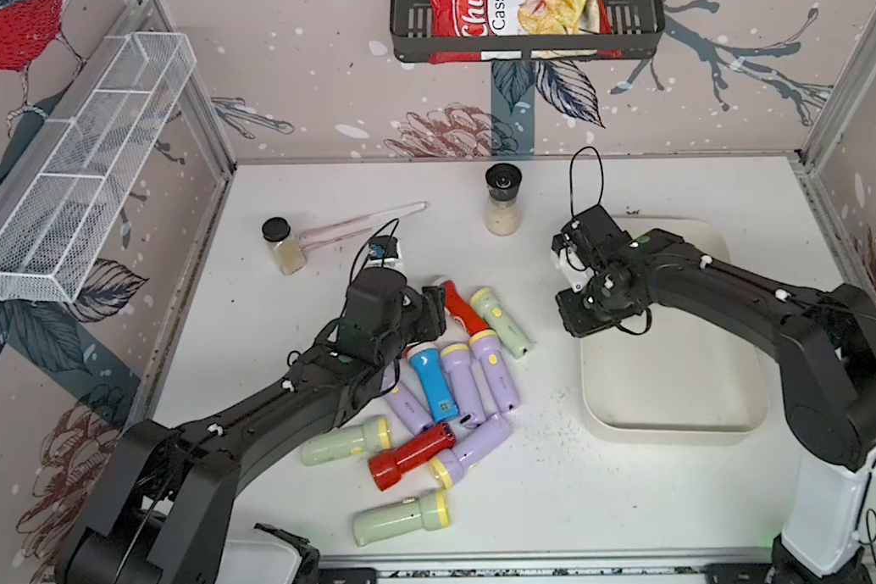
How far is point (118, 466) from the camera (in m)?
0.447
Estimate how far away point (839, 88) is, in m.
1.151
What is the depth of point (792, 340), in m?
0.495
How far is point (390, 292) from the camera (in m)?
0.688
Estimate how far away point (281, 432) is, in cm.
53.6
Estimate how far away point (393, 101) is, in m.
1.186
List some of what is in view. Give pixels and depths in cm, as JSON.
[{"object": "white wire mesh basket", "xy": [99, 137], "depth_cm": 83.6}, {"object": "small jar with black lid", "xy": [289, 252], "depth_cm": 101.9}, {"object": "purple flashlight", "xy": [472, 447], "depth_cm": 83.9}, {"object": "red flashlight", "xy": [386, 469], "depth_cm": 81.7}, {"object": "glass grinder with black cap", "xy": [503, 215], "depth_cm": 108.4}, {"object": "green flashlight front", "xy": [431, 508], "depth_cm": 78.1}]
